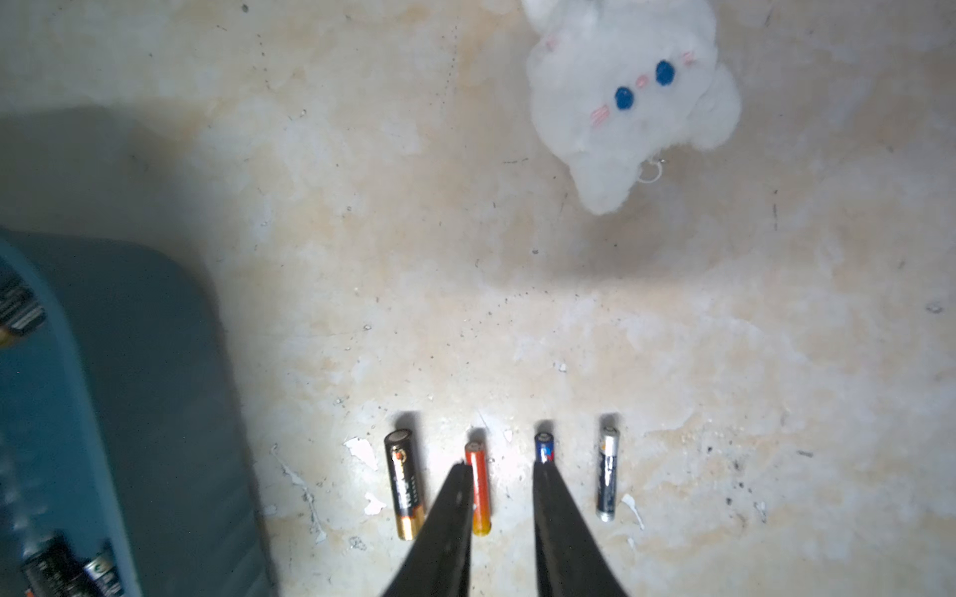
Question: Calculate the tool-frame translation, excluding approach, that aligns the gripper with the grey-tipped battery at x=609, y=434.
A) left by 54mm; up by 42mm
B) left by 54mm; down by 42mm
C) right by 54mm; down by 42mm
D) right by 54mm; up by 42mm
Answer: C

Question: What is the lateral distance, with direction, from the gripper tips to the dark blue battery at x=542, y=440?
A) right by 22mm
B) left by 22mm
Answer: A

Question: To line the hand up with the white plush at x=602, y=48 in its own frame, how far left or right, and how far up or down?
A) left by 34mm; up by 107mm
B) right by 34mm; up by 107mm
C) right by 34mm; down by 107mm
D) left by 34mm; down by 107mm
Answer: B

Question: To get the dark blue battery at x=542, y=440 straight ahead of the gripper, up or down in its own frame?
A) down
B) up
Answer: A

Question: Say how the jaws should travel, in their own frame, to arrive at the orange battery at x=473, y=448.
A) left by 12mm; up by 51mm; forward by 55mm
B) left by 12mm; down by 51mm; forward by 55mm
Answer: B

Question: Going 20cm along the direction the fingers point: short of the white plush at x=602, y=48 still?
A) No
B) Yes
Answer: A

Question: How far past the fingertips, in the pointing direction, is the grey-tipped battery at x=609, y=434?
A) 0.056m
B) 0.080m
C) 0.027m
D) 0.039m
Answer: A

